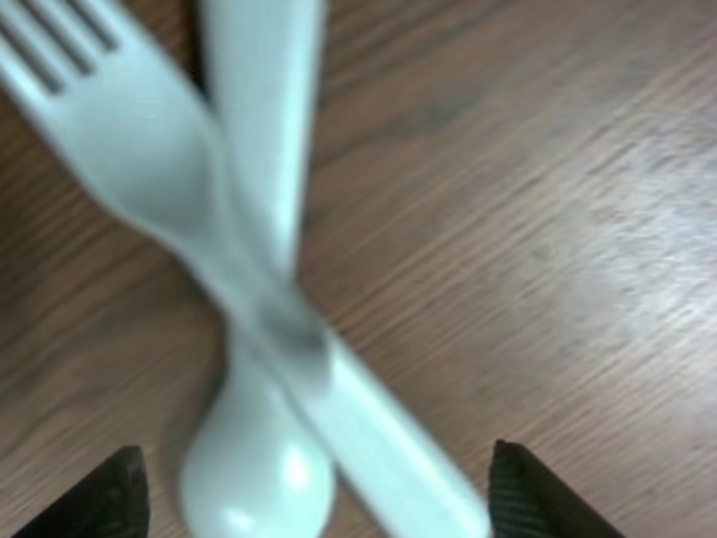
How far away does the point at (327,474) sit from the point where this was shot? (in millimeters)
roughly 141 mm
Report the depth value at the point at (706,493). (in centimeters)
roughly 16.8 cm
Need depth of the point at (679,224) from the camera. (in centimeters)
roughly 14.1 cm
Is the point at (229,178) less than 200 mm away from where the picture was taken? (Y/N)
Y
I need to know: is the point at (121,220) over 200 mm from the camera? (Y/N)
N
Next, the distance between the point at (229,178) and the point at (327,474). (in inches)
roughly 2.8 in
